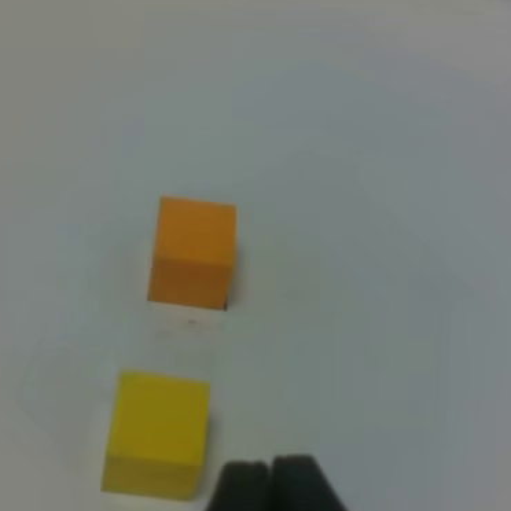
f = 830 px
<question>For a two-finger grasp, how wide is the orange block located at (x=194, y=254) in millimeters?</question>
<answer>Around 41 mm, I'd say.</answer>
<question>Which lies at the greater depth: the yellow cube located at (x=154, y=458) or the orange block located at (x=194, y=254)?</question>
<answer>The orange block is farther.</answer>
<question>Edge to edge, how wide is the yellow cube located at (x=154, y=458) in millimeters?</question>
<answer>Around 41 mm, I'd say.</answer>
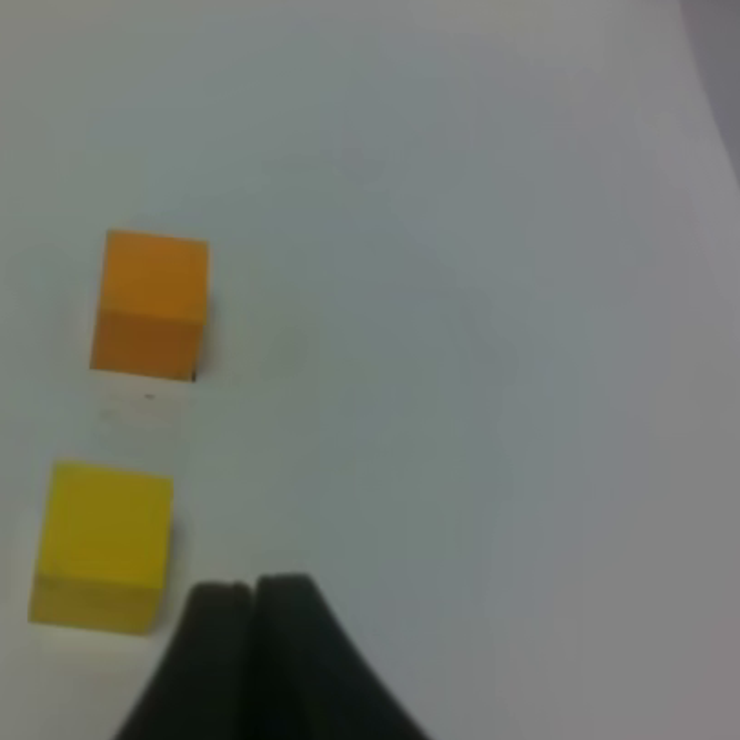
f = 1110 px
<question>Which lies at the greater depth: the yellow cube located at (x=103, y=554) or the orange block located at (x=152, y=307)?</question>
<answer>The orange block is farther.</answer>
